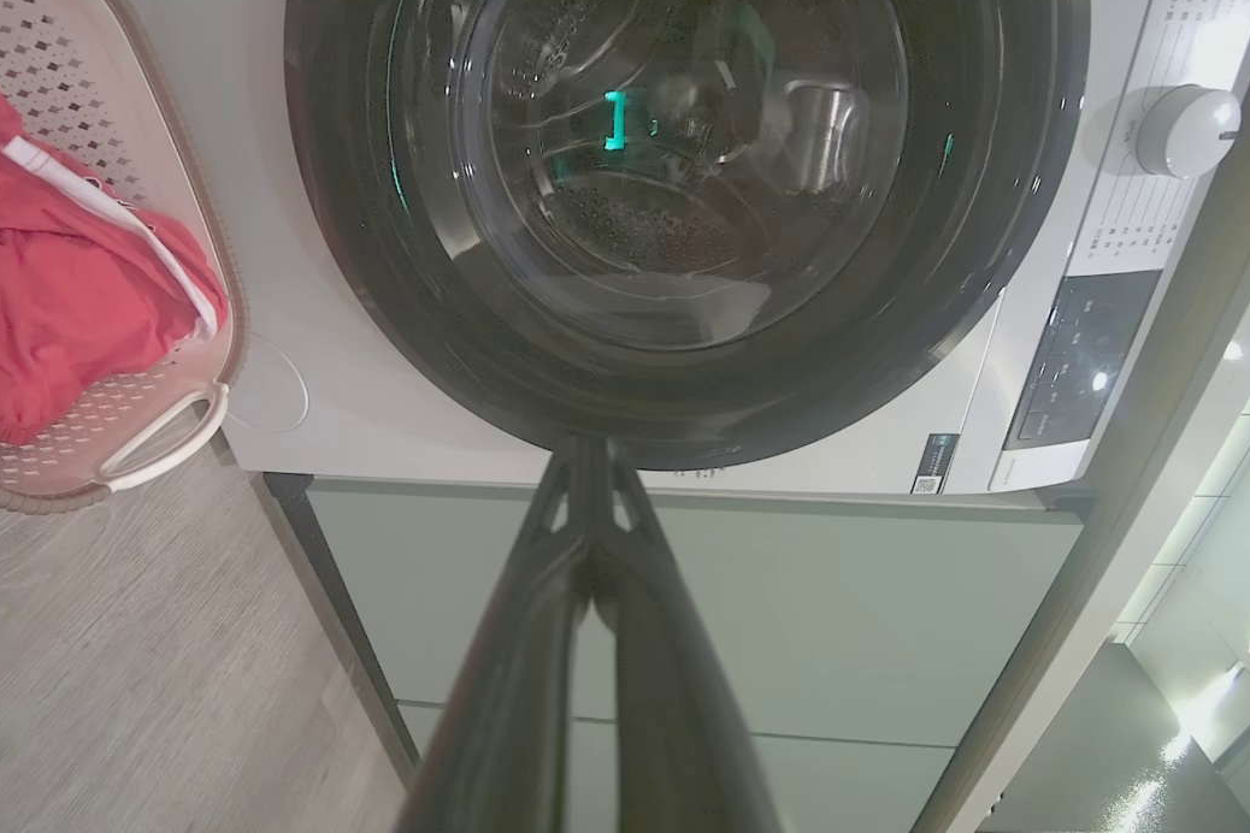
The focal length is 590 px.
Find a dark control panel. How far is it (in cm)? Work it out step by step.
Pixel: (1072, 352)
Opposite edges: (1042, 446), (1113, 275)
Size in pixels = sqrt((1113 - 1042)^2 + (446 - 275)^2) = 185 px
True size: about 15.2 cm
Distance from the camera = focal length * true size / size in pixels = 590 * 15.2 / 185 = 48.5 cm
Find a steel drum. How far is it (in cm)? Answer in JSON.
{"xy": [620, 220], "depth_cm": 47.1}
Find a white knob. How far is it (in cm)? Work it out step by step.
Pixel: (1187, 128)
Opposite edges: (1179, 177), (1195, 84)
Size in pixels = sqrt((1195 - 1179)^2 + (177 - 84)^2) = 94 px
True size: about 5.7 cm
Distance from the camera = focal length * true size / size in pixels = 590 * 5.7 / 94 = 35.8 cm
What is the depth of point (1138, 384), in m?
0.498
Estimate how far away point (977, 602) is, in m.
0.625
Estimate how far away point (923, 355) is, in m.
0.421
